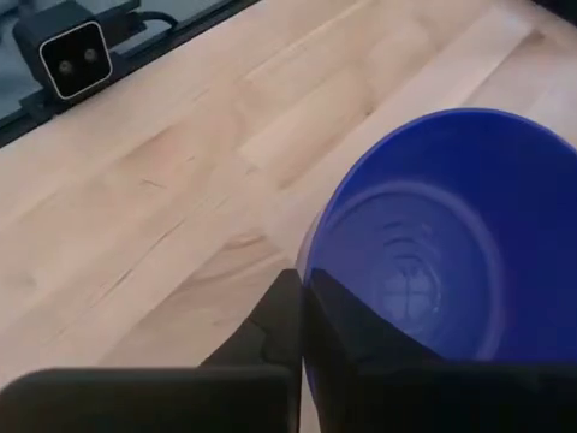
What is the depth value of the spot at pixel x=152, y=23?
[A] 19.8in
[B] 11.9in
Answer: B
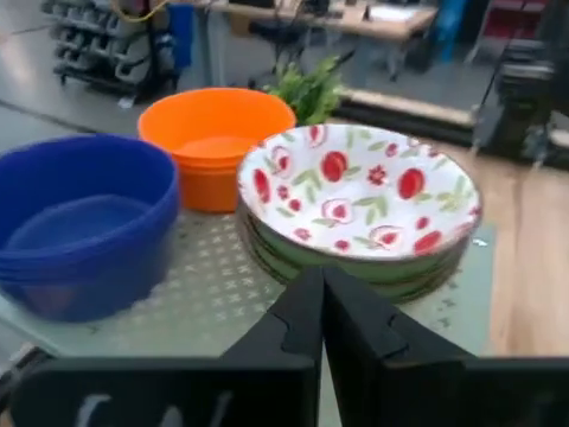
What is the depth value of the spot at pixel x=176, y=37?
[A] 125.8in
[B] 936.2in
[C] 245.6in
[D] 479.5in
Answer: A
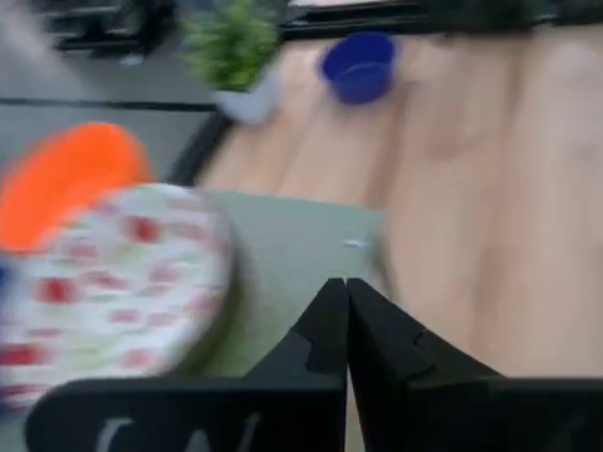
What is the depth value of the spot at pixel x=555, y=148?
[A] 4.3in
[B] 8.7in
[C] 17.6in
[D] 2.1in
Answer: C
